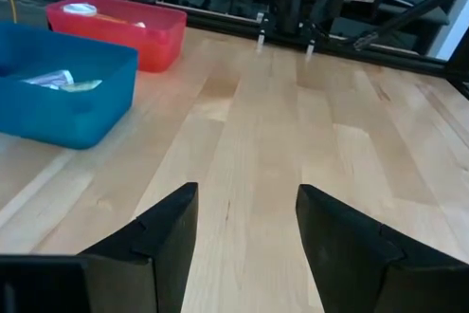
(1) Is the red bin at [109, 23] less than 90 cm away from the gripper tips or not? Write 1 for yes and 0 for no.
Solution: 1
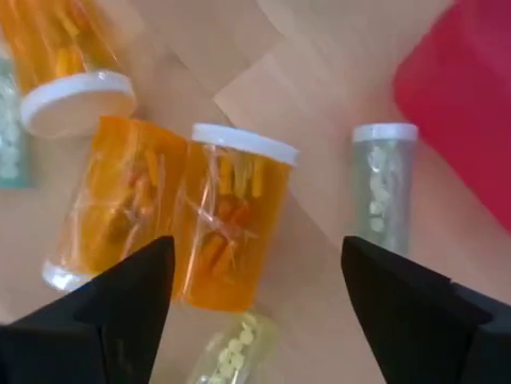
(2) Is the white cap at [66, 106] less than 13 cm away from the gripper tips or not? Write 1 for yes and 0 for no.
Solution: 1
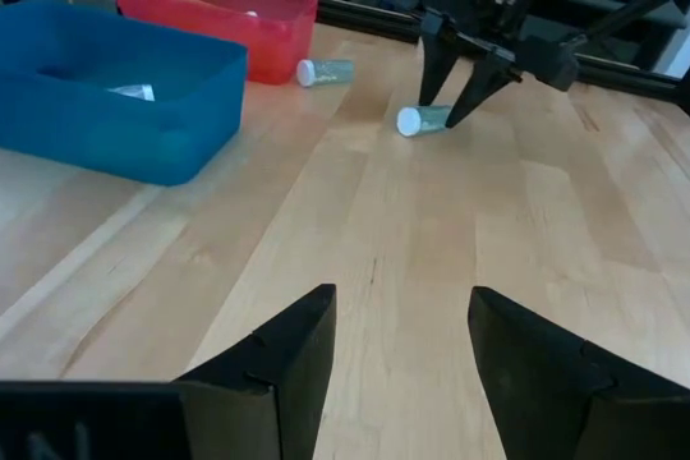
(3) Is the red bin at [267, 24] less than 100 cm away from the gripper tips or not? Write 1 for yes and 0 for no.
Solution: 1
